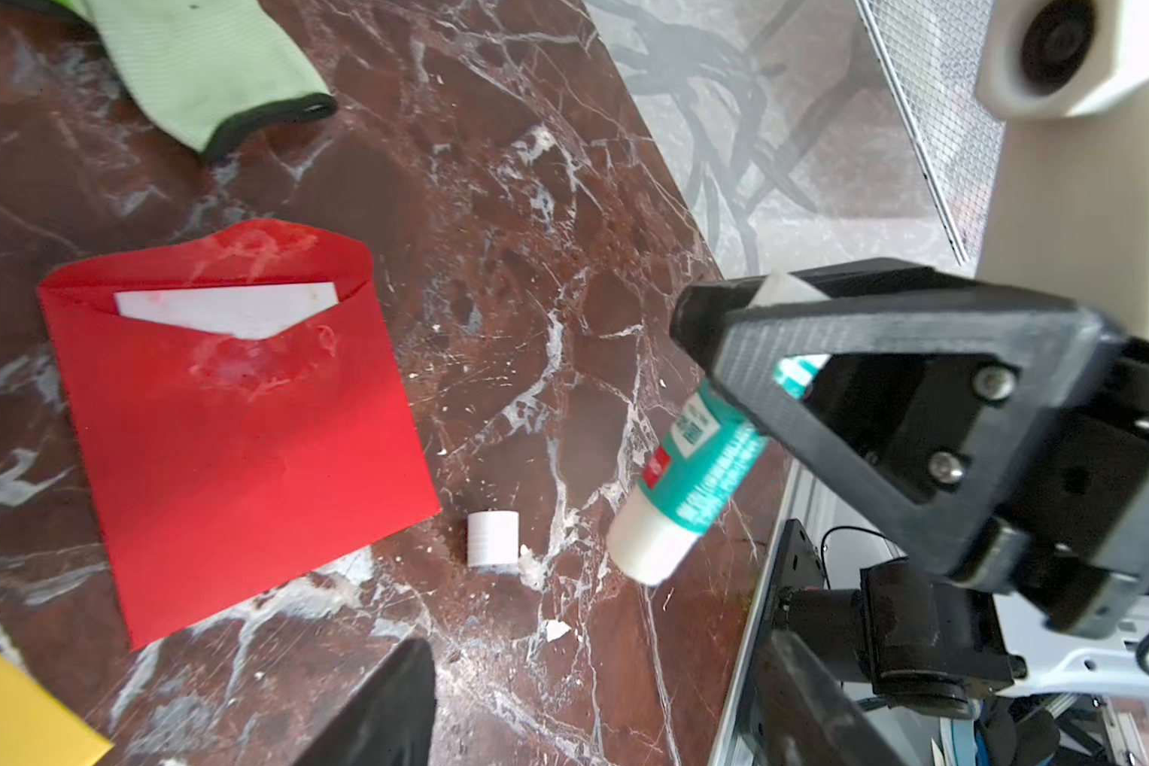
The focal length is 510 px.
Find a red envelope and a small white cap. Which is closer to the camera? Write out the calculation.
Red envelope: at (241, 433), depth ≈ 18.8 cm
Small white cap: at (493, 540), depth ≈ 23.4 cm
Depths: 18.8 < 23.4
Closer to the camera: red envelope
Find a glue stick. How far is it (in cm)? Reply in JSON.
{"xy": [692, 467], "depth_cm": 13.1}
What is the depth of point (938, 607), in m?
0.334
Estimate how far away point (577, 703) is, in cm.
26.7
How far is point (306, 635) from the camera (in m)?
0.188
